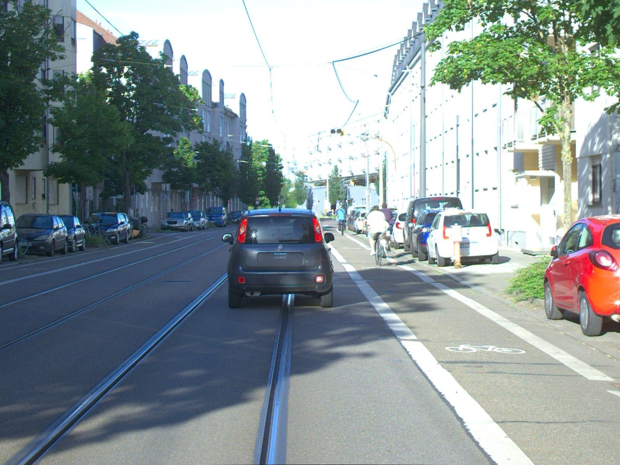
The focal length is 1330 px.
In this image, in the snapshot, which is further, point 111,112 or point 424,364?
point 111,112

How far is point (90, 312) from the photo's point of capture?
1888 cm

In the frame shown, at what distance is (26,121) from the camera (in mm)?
43874

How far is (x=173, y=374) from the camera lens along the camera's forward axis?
12.0 metres

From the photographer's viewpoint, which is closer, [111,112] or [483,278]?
[483,278]

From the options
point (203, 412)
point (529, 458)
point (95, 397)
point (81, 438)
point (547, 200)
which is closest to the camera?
point (529, 458)

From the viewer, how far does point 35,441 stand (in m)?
8.57

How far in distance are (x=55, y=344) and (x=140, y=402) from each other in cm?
455

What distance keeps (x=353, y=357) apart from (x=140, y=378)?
2607 mm

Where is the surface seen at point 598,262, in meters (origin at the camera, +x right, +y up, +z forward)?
(3.60, -0.38, 16.59)

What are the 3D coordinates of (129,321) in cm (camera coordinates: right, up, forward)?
(-236, -115, 1740)

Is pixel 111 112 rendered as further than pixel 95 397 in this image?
Yes

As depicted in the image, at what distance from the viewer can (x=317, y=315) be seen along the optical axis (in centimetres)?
1829

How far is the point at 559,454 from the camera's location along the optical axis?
8.28 metres

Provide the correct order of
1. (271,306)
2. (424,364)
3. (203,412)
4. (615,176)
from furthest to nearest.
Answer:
(615,176) > (271,306) > (424,364) > (203,412)

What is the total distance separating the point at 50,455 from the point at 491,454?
2.70m

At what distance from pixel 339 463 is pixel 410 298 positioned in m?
14.1

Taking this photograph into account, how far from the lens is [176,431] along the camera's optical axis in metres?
8.91

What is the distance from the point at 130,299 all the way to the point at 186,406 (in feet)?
37.2

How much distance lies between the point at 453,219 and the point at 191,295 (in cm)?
1374

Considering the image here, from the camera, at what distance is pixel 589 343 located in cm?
1562

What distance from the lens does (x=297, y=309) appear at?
20.1m

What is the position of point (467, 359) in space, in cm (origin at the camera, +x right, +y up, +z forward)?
(162, -129, 1361)
